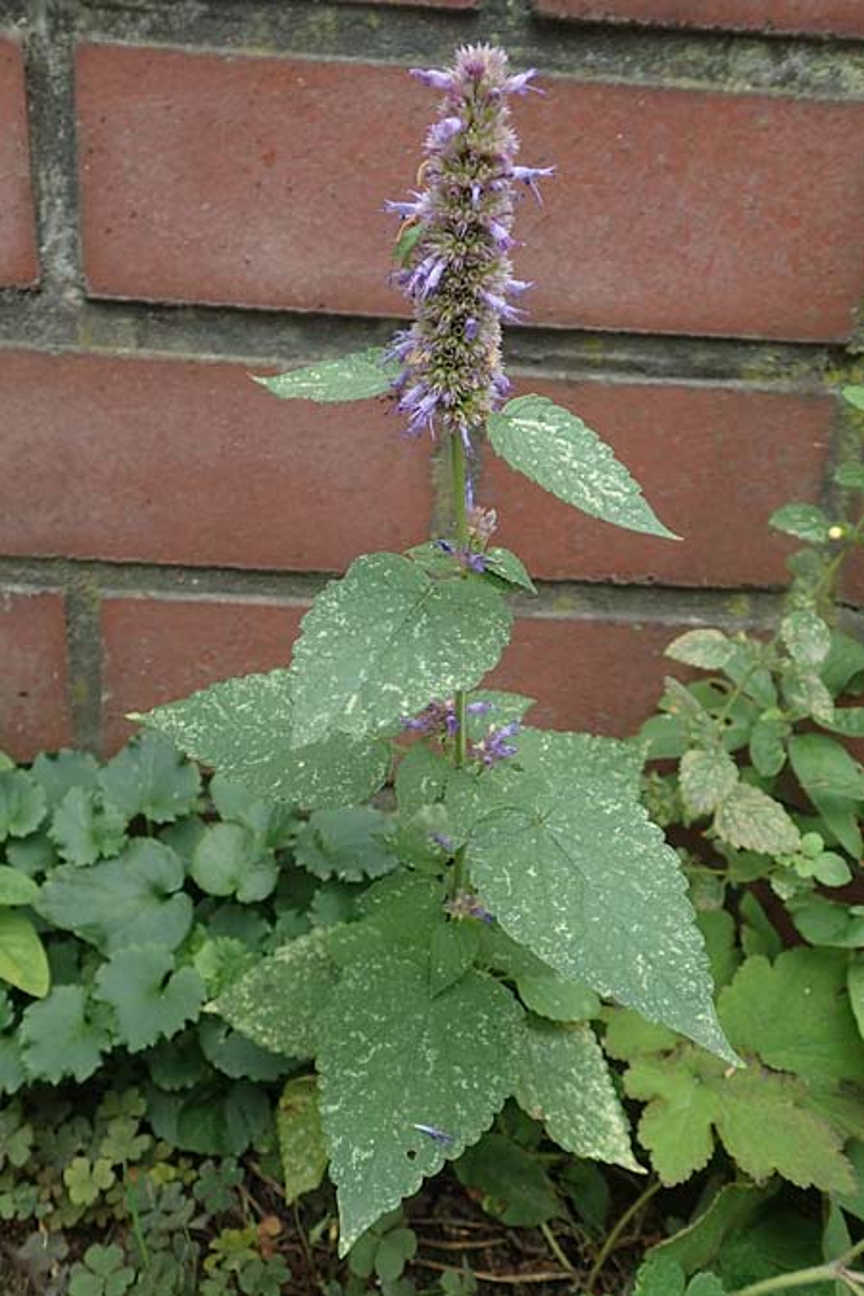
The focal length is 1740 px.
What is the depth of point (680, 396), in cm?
55.9
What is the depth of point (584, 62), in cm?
51.8
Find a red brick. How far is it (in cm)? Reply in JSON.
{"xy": [680, 480], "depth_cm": 57.1}
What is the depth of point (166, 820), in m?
0.59
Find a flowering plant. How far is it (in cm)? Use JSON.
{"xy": [475, 786], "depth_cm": 41.9}
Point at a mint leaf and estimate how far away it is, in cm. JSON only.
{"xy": [408, 1078], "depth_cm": 43.4}
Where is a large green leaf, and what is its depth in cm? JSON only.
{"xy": [590, 878], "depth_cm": 39.4}
